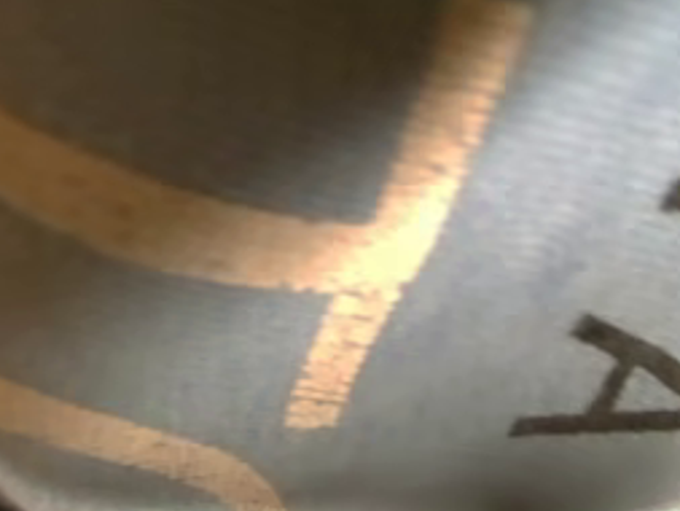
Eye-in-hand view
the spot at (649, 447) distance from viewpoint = 8.9 cm
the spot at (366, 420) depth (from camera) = 8.1 cm
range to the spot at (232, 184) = 6.4 cm
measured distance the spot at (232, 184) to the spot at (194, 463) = 3.1 cm
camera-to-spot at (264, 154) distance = 6.3 cm
